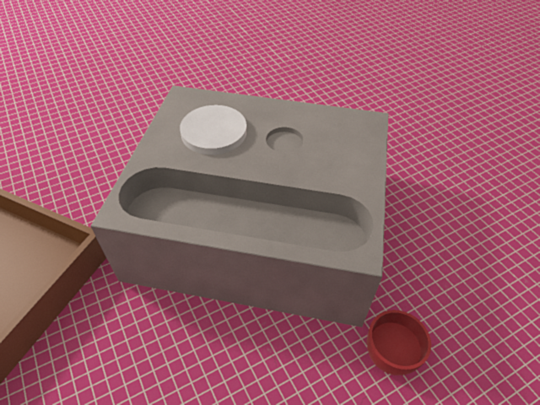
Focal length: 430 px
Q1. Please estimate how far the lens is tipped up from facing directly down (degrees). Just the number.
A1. 40

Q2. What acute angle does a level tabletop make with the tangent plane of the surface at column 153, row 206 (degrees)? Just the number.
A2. 0

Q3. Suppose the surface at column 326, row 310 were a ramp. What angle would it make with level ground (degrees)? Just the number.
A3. 90

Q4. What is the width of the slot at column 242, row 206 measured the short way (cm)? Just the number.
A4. 5

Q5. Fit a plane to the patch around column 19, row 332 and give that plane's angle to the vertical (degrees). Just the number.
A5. 0

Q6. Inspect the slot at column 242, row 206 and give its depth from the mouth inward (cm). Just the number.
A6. 2

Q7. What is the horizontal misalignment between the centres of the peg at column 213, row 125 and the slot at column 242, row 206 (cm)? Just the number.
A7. 8

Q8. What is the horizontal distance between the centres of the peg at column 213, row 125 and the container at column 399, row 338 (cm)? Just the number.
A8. 21

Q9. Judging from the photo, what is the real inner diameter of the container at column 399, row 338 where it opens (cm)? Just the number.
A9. 4

